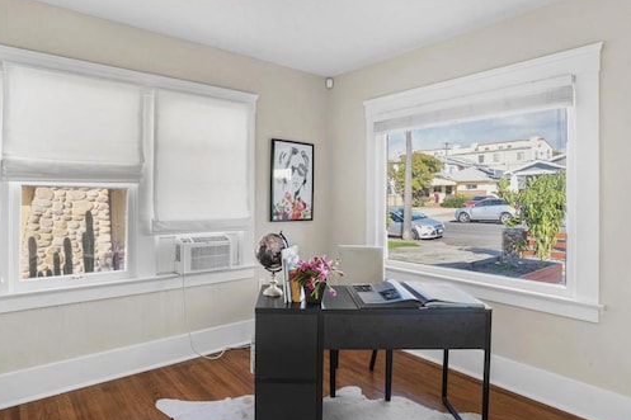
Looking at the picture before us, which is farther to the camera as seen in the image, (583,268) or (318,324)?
(583,268)

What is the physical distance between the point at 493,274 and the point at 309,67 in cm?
252

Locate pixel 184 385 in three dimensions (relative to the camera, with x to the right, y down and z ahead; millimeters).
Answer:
(-933, 1241, 2839)

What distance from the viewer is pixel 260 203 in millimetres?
3786

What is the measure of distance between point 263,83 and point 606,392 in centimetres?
343

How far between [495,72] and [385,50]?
0.97 metres

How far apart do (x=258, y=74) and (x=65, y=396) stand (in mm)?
2976

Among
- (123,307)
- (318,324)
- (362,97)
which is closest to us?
(318,324)

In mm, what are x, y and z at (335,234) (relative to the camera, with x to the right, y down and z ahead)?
(208, 253, 4312)

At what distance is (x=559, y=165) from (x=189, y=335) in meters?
3.07

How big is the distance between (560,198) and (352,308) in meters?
1.73

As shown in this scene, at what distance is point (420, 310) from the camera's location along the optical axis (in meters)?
2.18

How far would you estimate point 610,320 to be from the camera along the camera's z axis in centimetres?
255

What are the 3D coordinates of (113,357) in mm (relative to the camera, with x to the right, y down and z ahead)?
(-1493, 1084, 2911)

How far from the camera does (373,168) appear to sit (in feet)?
12.9

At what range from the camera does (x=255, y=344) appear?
6.89ft

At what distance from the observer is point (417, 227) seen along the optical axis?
148 inches

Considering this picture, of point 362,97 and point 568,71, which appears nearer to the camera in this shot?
point 568,71

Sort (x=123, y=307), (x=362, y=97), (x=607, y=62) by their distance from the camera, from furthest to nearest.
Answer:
1. (x=362, y=97)
2. (x=123, y=307)
3. (x=607, y=62)

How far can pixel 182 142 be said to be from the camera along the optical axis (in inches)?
126

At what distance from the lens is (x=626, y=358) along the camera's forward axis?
8.17 feet

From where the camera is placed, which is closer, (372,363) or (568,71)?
(568,71)

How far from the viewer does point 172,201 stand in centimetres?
316
